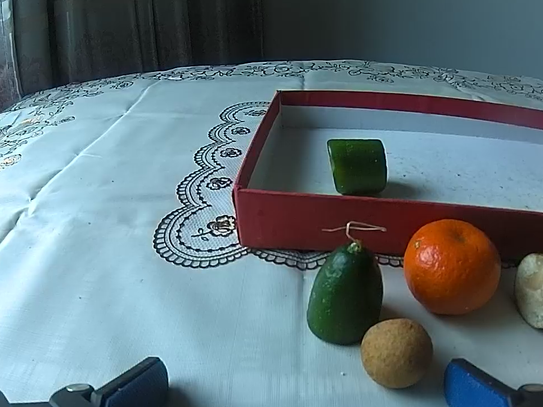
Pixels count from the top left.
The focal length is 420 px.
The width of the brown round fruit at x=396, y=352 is 3 cm.
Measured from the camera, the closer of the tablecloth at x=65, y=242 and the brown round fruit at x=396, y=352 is the brown round fruit.
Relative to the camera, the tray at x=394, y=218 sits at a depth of 20 cm.
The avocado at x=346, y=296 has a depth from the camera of 16 cm.
